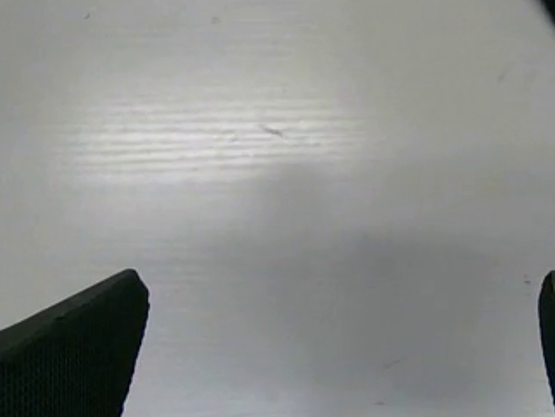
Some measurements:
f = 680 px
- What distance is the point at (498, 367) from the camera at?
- Maybe 12.9 inches.
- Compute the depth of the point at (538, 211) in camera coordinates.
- The depth is 12.7 inches.
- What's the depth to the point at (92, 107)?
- Maybe 12.8 inches.
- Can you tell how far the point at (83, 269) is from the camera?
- I'd estimate 12.9 inches.
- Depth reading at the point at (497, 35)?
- Maybe 12.6 inches.
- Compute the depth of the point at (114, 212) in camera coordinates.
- About 12.8 inches from the camera.
